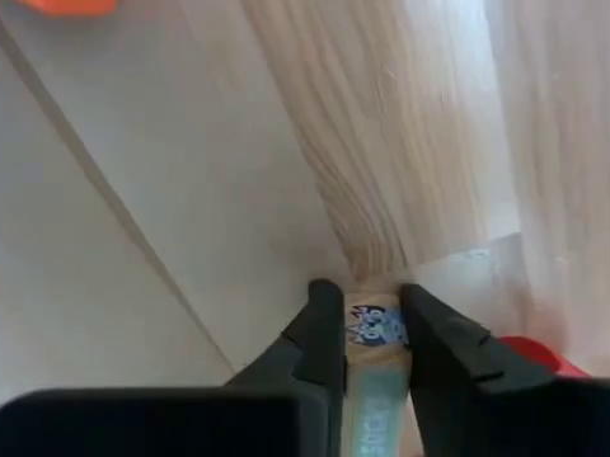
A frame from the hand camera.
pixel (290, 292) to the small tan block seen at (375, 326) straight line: 1 inch
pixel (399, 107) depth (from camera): 3 inches
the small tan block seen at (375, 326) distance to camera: 4 inches
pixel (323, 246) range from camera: 4 inches
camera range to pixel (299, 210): 4 inches
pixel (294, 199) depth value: 4 inches
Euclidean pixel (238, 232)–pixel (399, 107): 2 inches
